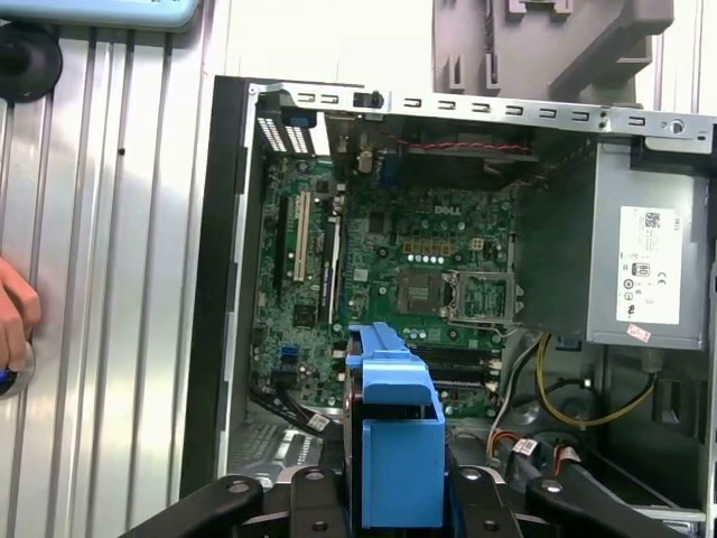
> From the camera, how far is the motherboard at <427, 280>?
I'd say 43.5 cm.
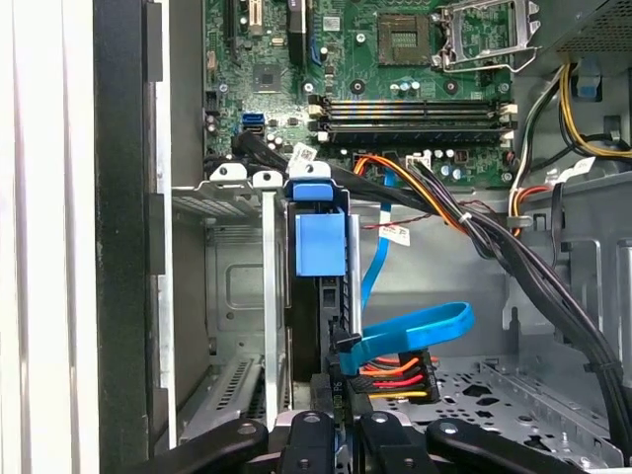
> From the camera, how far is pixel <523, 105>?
I'd say 32.2 cm.
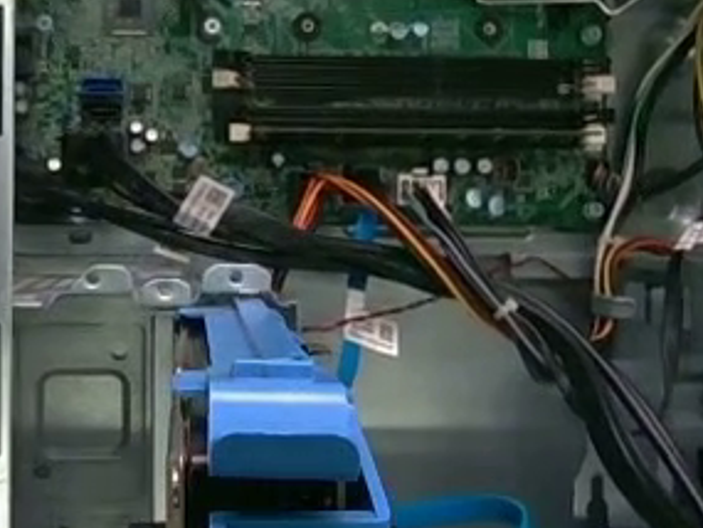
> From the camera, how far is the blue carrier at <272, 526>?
I'd say 11.4 cm.
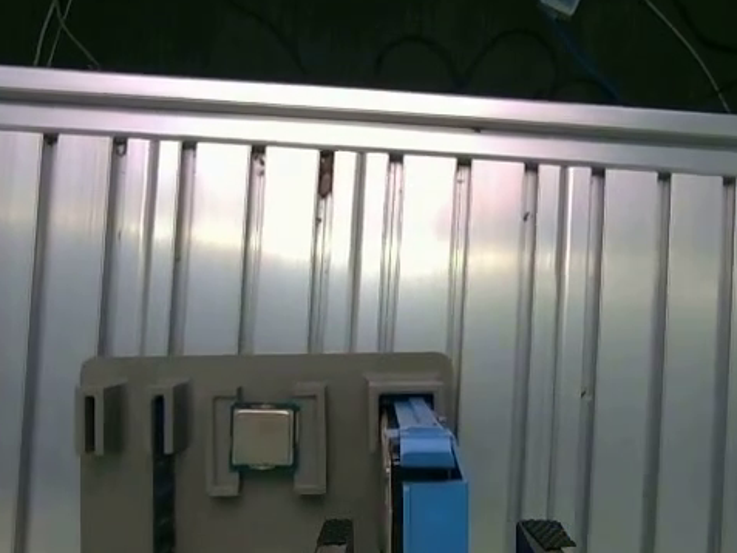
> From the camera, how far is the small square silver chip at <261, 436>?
I'd say 32.7 cm.
